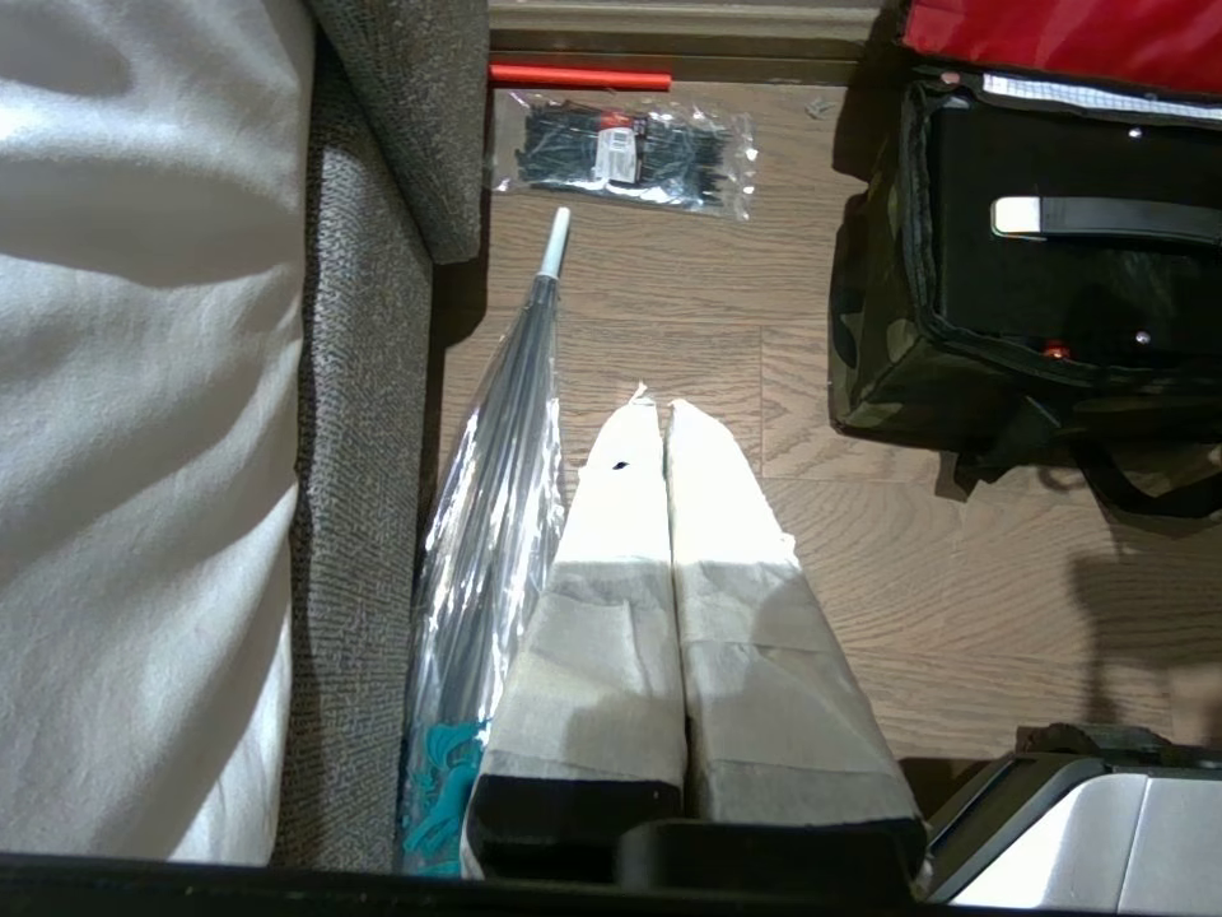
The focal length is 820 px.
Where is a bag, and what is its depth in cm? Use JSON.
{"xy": [1086, 339], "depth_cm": 53.6}
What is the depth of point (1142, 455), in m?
0.66
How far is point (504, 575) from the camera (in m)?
0.60
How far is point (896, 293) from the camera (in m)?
0.55
